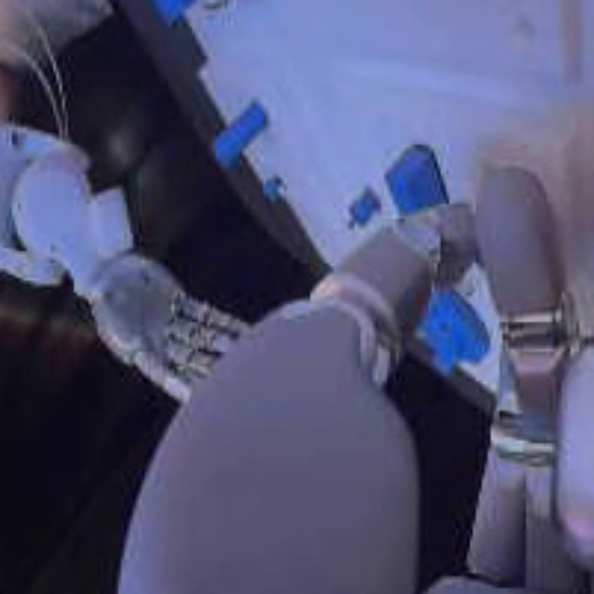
The depth at the spot at pixel (341, 72) is 16.5 centimeters.
The spot at pixel (359, 164) appears at a camera distance of 21.0 centimeters.
From the viewpoint of this photo, the spot at pixel (243, 28) is 22.8 centimeters away.
In camera coordinates, the spot at pixel (288, 119) has a depth of 24.6 centimeters.
